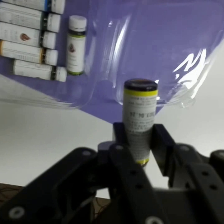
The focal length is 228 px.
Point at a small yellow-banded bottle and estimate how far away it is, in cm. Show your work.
Pixel: (140, 109)
Endpoints: (122, 121), (153, 123)
Size in pixels = √((153 − 122)² + (123 − 121)²) = 31 px
Physical size ≈ 2.2 cm
Distance from the camera = focal length × physical size ÷ size in pixels = 228 × 2.2 ÷ 31 = 16.2 cm
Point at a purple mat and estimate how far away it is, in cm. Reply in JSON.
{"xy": [102, 109], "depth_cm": 39.1}
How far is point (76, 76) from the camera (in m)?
0.35
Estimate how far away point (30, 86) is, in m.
0.37
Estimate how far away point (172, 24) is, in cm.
30.3
